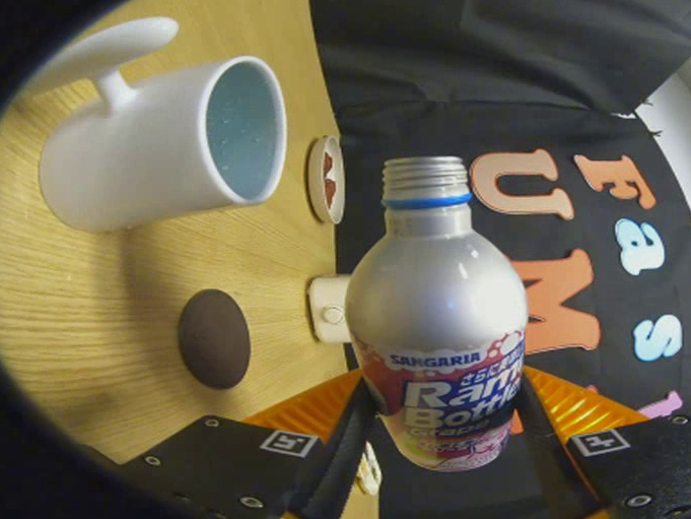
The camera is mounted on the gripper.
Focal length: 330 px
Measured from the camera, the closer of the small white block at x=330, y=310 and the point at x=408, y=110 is the small white block at x=330, y=310.
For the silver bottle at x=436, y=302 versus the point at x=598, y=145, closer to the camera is the silver bottle at x=436, y=302.
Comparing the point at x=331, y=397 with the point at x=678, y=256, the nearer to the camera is the point at x=331, y=397.
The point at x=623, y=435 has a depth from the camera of 5.4 cm.
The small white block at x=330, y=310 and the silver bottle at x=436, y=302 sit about 43.4 cm from each other.
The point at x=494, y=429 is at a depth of 10.7 cm.
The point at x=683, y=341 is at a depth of 58.5 cm.
